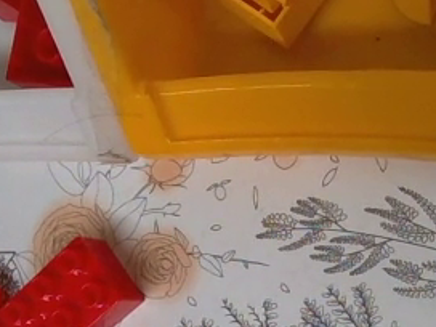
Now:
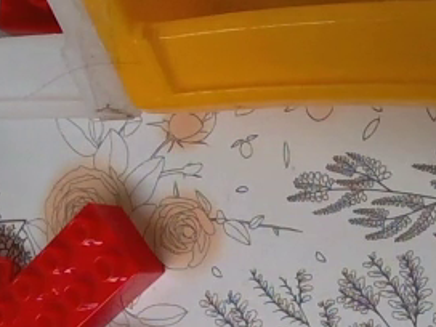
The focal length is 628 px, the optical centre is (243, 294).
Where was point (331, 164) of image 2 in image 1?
[294, 206]
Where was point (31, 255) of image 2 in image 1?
[19, 284]
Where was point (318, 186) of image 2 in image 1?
[283, 226]
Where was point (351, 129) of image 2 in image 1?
[313, 176]
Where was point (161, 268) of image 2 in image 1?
[141, 297]
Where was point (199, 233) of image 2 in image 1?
[176, 266]
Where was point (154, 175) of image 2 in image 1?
[137, 213]
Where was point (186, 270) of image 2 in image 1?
[164, 298]
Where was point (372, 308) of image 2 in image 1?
out of view
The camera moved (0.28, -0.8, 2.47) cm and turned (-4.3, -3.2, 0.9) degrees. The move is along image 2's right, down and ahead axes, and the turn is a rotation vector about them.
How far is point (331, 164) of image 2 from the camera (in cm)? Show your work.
In image 1: (294, 206)
Lens distortion: small
Without the rotation = (294, 206) rotated by (4.3, 3.2, -0.9) degrees = (329, 156)
Parallax in y = 156 − 164 = -8 px, too small to triangulate
Estimated depth ≈ 20.3 cm
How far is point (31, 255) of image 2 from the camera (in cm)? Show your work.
In image 1: (19, 284)
Lens distortion: small
Without the rotation = (19, 284) rotated by (4.3, 3.2, -0.9) degrees = (57, 241)
Parallax in x = 57 − 31 = 26 px
Pixels from centre = 57 − 243 = -186 px
Depth = (focal length × move right − pixels from centre × move ahead) / parallax = (628 × 0.28 − (-186) × 2.47) / 26 = (175.84 − (-459.42)) / 26 = 635.26 / 26 = 24.4 cm
